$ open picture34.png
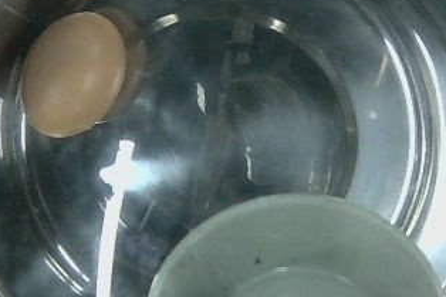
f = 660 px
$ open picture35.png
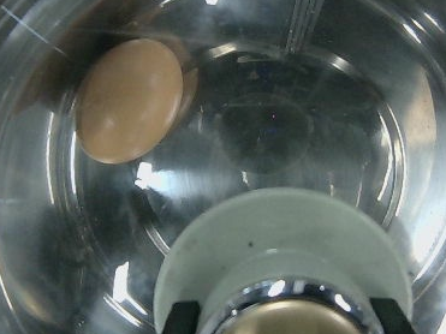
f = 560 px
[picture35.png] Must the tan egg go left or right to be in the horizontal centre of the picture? right
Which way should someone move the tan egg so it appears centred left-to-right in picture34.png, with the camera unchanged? right
